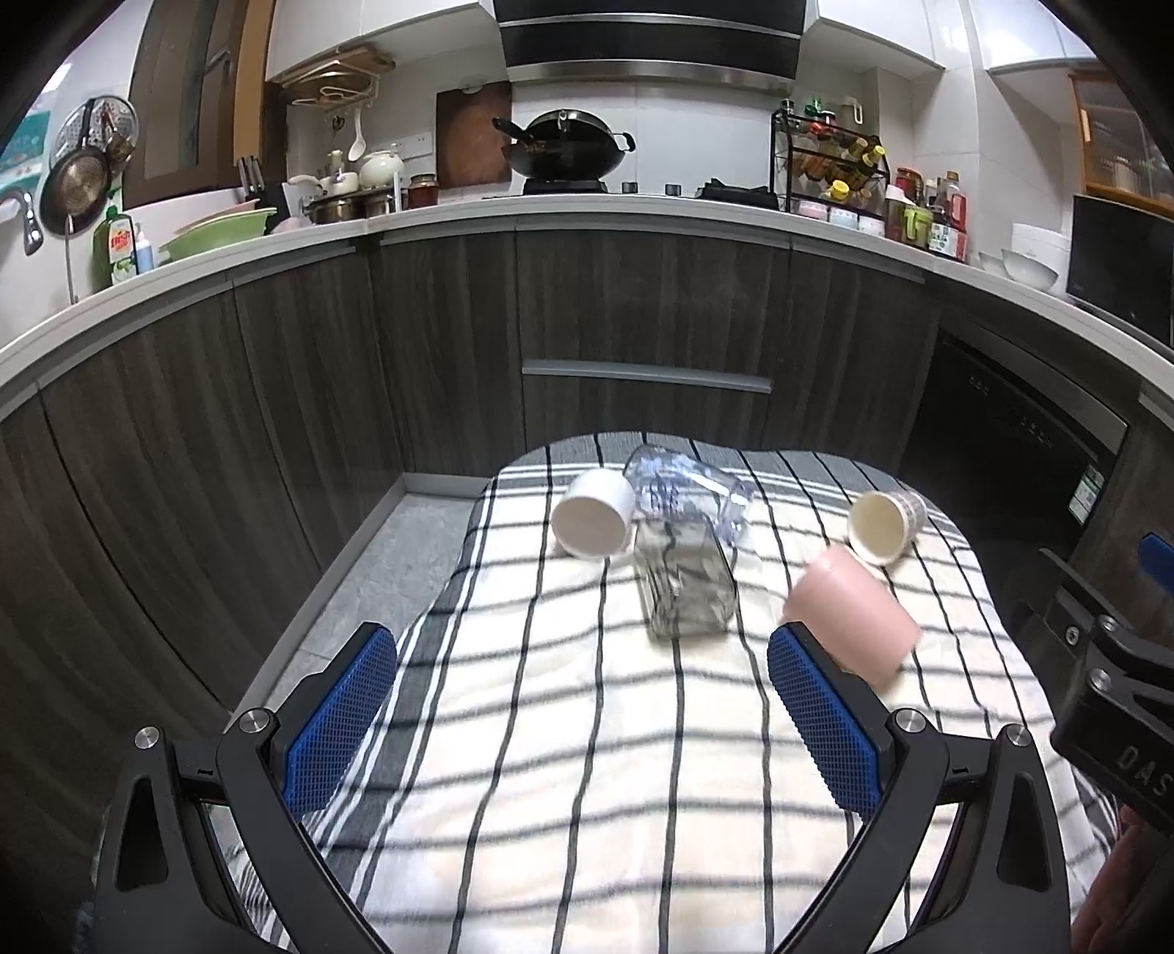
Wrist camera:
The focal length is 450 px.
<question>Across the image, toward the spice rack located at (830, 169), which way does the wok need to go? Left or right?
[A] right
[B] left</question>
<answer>[A] right</answer>
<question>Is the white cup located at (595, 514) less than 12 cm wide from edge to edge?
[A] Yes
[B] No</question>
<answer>[A] Yes</answer>
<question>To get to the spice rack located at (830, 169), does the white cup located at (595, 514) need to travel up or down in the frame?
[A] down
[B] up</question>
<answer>[B] up</answer>
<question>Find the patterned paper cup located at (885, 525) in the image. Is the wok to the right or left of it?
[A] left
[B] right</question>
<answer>[A] left</answer>
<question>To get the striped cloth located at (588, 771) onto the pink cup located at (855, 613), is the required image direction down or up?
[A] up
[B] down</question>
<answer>[A] up</answer>
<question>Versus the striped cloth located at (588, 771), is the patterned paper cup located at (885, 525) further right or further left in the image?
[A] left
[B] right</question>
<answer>[B] right</answer>
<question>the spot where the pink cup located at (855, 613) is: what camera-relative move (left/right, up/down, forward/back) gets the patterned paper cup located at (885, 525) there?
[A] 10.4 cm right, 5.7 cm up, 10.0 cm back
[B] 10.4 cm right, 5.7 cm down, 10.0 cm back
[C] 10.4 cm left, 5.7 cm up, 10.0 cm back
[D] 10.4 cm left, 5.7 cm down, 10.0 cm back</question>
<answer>[D] 10.4 cm left, 5.7 cm down, 10.0 cm back</answer>
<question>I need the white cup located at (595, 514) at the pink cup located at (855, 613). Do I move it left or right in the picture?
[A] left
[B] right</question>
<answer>[B] right</answer>
